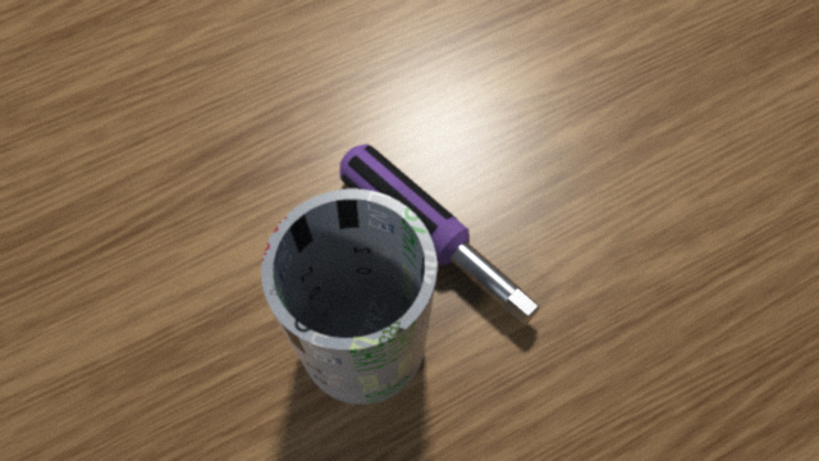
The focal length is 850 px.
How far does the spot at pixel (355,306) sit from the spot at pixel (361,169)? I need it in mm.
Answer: 52 mm.
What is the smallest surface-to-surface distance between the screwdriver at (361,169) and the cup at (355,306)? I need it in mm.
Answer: 16 mm.
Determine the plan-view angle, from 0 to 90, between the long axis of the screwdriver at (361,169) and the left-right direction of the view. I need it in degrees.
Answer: 45°.
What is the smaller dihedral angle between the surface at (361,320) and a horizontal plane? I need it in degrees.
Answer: 0°.
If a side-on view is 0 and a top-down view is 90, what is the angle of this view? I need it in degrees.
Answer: 63°.
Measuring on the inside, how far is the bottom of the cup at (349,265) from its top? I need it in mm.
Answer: 68 mm.
